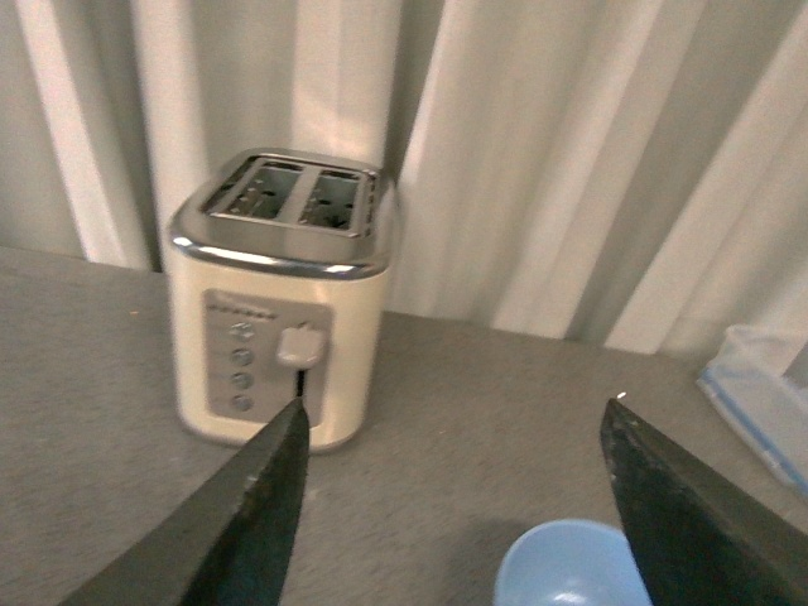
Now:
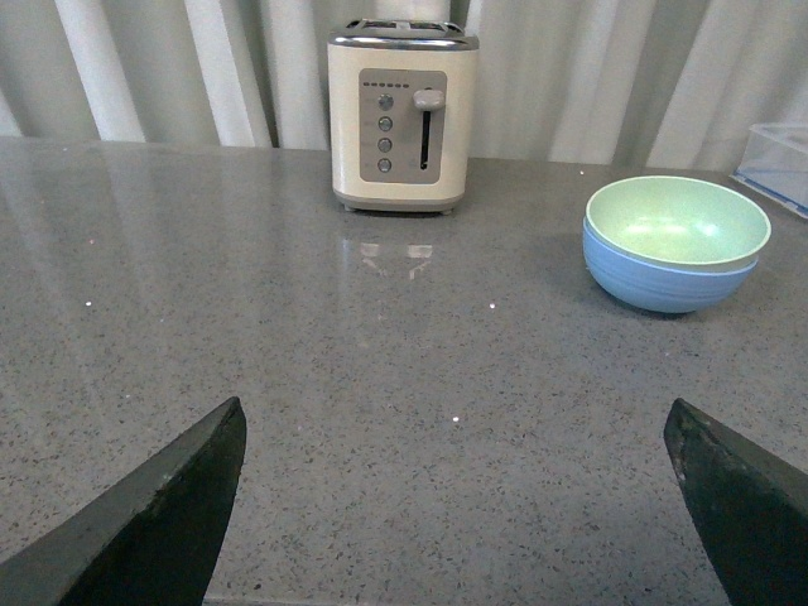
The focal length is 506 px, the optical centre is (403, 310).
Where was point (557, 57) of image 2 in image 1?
[511, 218]
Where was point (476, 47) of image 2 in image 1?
[383, 268]
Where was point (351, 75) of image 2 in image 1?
[194, 292]
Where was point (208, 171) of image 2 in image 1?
[44, 311]
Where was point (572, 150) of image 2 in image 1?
[521, 320]
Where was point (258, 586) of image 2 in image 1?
out of view
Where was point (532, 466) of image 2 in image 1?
out of view
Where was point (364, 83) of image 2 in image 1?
[210, 307]
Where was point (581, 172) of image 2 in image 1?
[527, 355]
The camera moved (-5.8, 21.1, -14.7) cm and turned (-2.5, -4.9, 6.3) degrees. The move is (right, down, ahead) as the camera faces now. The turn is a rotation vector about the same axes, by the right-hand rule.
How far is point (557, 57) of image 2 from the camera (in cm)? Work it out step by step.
In image 1: (511, 218)
Lens distortion: small
With the camera's turn undone = (511, 218) rotated by (2.5, 4.9, -6.3) degrees = (546, 179)
Shift in y = 179 - 57 = 122 px
Pixels from centre = 179 - 310 = -131 px
Depth = (focal length * move down - pixels from centre * move ahead) / shift = (506 * 21.1 - (-131) * (-14.7)) / 122 = (10676.6 - 1925.7) / 122 = 8750.9 / 122 = 71.7 cm
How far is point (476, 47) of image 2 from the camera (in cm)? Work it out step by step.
In image 1: (383, 268)
Lens distortion: small
With the camera's turn undone = (383, 268) rotated by (2.5, 4.9, -6.3) degrees = (420, 246)
Shift in y = 246 - 47 = 199 px
Pixels from centre = 246 - 310 = -64 px
Depth = (focal length * move down - pixels from centre * move ahead) / shift = (506 * 21.1 - (-64) * (-14.7)) / 199 = (10676.6 - 940.8) / 199 = 9735.8 / 199 = 48.9 cm
